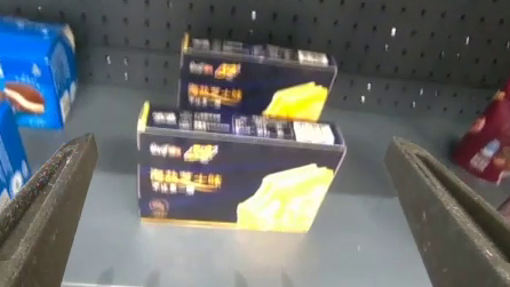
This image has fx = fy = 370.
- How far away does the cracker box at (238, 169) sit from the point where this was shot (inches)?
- 11.8in
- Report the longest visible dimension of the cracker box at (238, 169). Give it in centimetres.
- 15.7cm
